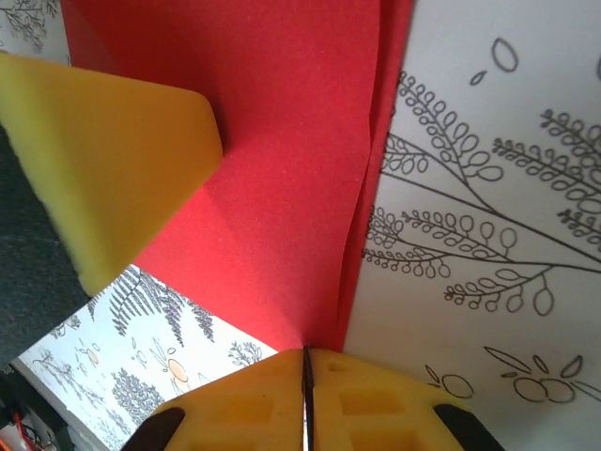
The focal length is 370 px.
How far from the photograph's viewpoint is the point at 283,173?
75 mm

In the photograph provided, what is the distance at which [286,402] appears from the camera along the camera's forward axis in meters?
0.064

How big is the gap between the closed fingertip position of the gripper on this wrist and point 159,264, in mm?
57

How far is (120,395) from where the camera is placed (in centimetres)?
18.8

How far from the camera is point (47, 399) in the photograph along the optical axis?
299mm

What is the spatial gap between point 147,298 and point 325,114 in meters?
0.100

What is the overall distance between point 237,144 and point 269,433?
5.5 cm

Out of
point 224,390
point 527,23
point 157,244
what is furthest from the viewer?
point 157,244

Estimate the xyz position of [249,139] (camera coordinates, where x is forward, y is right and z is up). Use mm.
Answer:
(76, -11, 18)

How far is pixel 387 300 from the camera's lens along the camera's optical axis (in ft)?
0.241

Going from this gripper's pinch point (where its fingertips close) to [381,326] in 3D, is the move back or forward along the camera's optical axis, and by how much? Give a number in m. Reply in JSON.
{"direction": "back", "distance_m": 0.017}

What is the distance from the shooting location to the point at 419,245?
6.5 cm

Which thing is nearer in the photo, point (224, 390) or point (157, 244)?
point (224, 390)

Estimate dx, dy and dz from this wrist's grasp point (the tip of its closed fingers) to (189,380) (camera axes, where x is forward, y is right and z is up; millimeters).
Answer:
(43, -44, -22)

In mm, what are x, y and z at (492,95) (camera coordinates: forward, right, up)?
(50, 26, 18)

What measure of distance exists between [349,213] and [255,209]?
0.93 inches

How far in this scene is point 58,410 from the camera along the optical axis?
290mm

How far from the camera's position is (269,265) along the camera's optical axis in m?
0.087

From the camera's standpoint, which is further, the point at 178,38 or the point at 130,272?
the point at 130,272

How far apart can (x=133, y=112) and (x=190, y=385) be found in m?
0.114

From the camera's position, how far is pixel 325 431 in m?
0.056

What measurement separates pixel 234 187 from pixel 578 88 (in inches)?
2.51

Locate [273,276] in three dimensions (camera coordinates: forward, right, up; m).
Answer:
(0.088, -0.007, -0.012)

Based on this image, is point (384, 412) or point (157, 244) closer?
point (384, 412)

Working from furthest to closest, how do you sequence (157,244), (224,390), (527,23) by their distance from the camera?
(157,244) → (224,390) → (527,23)

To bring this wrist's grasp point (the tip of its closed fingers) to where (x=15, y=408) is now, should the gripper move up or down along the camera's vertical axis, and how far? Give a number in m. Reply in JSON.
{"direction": "down", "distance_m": 0.127}

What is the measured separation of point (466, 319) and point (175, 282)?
0.085 meters
